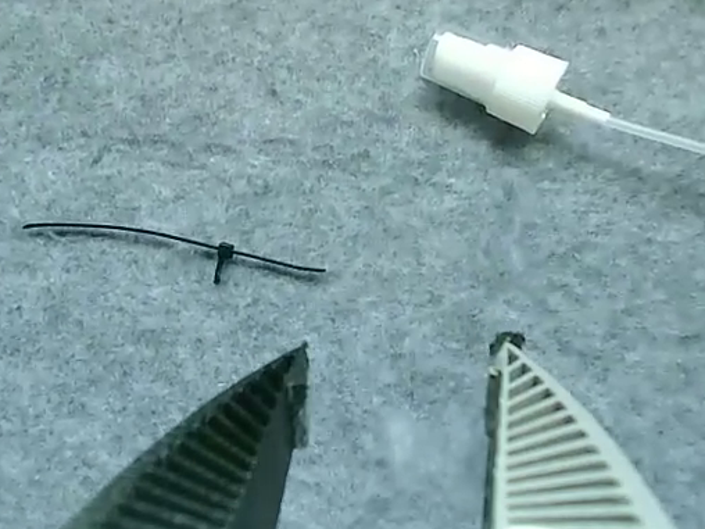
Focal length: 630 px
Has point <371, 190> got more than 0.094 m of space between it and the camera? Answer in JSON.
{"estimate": true}
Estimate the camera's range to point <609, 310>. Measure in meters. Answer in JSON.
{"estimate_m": 0.193}
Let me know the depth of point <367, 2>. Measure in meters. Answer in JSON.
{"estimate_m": 0.221}
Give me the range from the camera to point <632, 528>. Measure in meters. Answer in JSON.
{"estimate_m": 0.082}
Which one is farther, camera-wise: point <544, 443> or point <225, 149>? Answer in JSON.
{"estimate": "point <225, 149>"}
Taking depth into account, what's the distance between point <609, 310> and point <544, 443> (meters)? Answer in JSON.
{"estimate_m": 0.104}
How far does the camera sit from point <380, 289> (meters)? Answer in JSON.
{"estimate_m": 0.202}
